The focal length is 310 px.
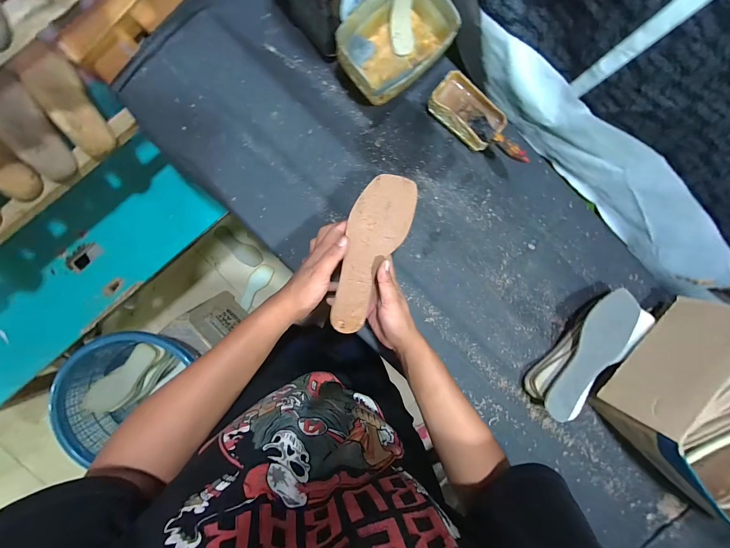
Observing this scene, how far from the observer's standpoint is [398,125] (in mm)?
570

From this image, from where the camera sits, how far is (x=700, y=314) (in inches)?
19.22

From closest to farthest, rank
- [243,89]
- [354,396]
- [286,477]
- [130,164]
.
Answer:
[286,477] < [354,396] < [243,89] < [130,164]

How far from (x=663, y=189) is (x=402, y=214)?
0.64m

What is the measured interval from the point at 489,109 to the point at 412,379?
0.46 meters

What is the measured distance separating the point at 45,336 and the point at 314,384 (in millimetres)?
837

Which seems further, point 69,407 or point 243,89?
point 69,407

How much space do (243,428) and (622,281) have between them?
69.6 centimetres

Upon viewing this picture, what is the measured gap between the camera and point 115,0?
497mm

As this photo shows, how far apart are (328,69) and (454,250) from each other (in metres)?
0.41

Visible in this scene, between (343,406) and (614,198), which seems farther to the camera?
(614,198)

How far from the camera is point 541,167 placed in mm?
561

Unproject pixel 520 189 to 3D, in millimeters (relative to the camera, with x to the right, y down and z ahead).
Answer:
(284, -154, 560)

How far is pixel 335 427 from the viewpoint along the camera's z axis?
0.36 m

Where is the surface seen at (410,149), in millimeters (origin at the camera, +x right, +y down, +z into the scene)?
(86, -235, 578)

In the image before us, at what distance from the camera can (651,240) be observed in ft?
2.54

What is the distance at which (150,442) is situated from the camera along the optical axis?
0.33 meters

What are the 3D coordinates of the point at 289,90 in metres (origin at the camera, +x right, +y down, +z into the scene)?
(-0.133, -0.323, 0.541)

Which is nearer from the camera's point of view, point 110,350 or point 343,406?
point 343,406

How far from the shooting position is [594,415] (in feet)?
1.95

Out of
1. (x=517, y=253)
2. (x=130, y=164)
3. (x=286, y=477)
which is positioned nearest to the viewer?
(x=286, y=477)

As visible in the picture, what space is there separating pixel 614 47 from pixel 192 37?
70.2 centimetres

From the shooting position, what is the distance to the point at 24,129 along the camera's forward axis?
49.2 centimetres
